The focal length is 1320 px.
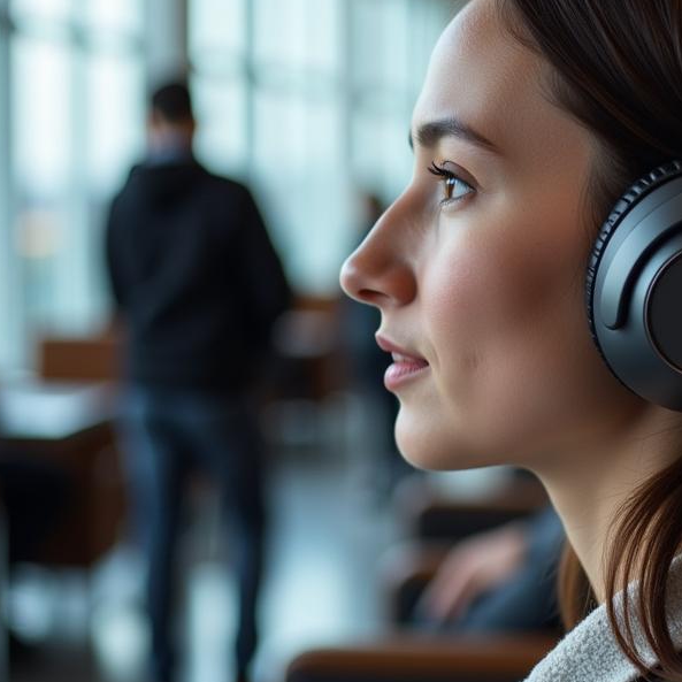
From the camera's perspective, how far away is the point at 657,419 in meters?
0.75

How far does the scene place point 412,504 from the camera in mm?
2953

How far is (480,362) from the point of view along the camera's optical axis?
0.75 m

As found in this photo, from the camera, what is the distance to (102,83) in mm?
6633

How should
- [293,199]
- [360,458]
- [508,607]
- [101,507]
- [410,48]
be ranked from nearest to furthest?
1. [508,607]
2. [101,507]
3. [360,458]
4. [293,199]
5. [410,48]

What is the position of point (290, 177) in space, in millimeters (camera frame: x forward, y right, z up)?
(9525, -363, 1177)

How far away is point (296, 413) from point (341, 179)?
2.93 metres

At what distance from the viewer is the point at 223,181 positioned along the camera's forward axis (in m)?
3.41

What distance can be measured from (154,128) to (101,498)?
1.37m

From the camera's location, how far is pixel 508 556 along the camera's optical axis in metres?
2.24

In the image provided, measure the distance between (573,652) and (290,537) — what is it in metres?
4.69

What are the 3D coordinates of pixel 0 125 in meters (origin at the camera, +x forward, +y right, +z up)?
(5.67, -1.44, 0.91)

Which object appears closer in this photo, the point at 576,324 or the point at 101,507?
the point at 576,324

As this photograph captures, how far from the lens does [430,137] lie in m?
0.78

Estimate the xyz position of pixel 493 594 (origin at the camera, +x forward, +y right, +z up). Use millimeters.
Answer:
(2133, 247, -409)

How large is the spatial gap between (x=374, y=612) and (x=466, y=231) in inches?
147

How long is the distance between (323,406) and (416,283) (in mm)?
6798

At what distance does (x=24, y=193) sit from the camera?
5.96m

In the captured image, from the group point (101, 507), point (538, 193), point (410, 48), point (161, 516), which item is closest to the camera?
point (538, 193)

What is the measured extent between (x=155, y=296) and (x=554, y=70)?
2757mm

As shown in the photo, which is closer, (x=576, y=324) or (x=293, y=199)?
(x=576, y=324)

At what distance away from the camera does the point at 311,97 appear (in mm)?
9842

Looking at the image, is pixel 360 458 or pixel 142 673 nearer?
pixel 142 673
